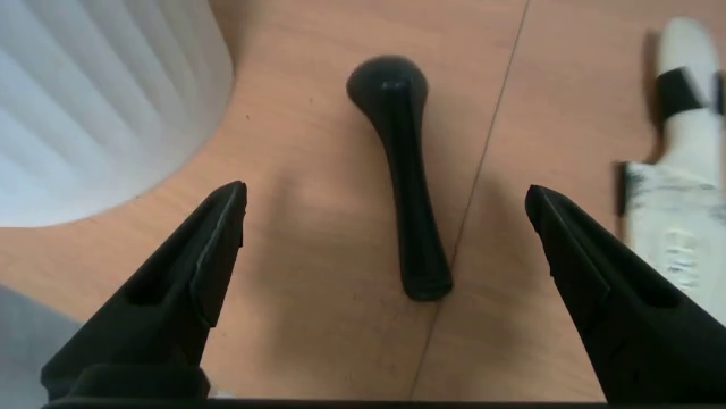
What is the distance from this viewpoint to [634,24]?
280 mm

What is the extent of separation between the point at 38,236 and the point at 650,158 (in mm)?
333

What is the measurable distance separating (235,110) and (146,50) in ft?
0.24

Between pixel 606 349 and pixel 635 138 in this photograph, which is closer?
pixel 606 349

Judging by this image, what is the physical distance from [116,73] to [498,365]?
199 millimetres

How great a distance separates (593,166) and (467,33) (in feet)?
0.46

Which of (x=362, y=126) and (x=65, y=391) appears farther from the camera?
(x=362, y=126)

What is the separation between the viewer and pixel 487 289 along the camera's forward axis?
6.95 inches

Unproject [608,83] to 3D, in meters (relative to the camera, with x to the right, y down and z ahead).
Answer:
(0.168, -0.082, 0.251)

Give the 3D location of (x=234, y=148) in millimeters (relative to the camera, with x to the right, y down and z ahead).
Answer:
(-73, -32, 213)

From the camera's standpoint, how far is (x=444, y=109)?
239 millimetres

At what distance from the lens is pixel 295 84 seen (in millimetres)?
238

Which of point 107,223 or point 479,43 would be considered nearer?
point 107,223

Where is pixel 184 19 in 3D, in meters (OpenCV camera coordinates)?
(-0.081, -0.084, 0.168)

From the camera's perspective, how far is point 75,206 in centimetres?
16.9

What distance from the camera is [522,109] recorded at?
0.24m

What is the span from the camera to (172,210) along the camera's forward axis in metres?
0.19

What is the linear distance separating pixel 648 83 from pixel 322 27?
0.729ft

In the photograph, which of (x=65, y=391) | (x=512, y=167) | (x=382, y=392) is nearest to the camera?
(x=65, y=391)

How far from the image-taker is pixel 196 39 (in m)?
0.18

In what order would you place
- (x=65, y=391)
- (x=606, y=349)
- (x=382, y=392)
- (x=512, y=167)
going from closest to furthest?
(x=65, y=391), (x=606, y=349), (x=382, y=392), (x=512, y=167)

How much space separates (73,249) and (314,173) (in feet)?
0.41

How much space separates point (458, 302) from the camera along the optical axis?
173mm
